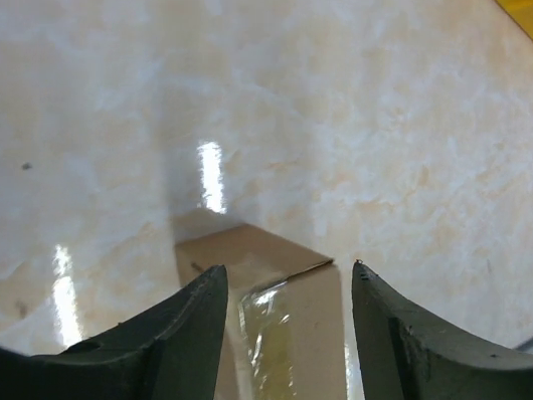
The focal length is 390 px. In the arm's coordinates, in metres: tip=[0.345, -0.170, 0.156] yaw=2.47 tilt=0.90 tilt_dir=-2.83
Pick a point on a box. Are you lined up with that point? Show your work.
Box: pixel (282, 395)
Going straight down, the gripper lands at: (172, 226)
Offset right in the picture ≈ 0.023 m
Offset up in the picture ≈ -0.081 m
Picture right, in the arm's axes = (cos(yaw), sin(yaw)) = (cos(2.47), sin(2.47)) = (-0.783, 0.622)
Picture up, in the arm's axes = (-sin(yaw), cos(yaw)) = (-0.622, -0.783)
Move = offset right × picture right + offset up × picture up = 0.023 × (-0.783, 0.622) + (-0.081) × (-0.622, -0.783) = (0.032, 0.078) m
New position = tip + move = (0.345, -0.170) + (0.032, 0.078) = (0.377, -0.092) m
Length of the move = √(0.032² + 0.078²) = 0.084 m
Lined up (within 0.02 m)? 0.084 ≥ 0.02, so no
